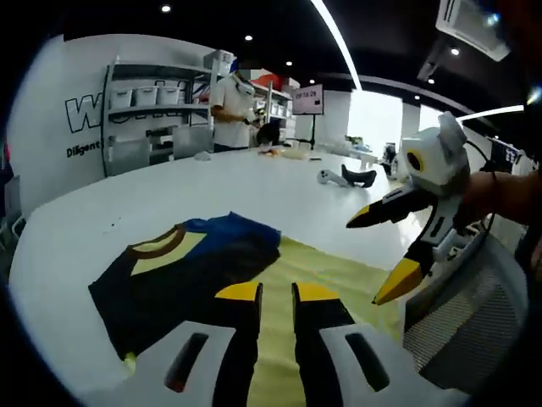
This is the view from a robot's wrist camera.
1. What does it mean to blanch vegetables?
Boil briefly, then chill in ice water
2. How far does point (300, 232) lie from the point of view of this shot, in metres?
0.37
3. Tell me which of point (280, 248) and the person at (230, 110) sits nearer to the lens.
point (280, 248)
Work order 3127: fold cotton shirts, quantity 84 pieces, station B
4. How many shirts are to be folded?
84 pieces
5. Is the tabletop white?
Yes, the tabletop is white.
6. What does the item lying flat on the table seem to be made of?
Soft fabric
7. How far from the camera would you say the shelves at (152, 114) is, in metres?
1.99
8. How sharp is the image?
Somewhat soft and blurry
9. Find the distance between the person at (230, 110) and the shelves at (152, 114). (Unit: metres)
1.69
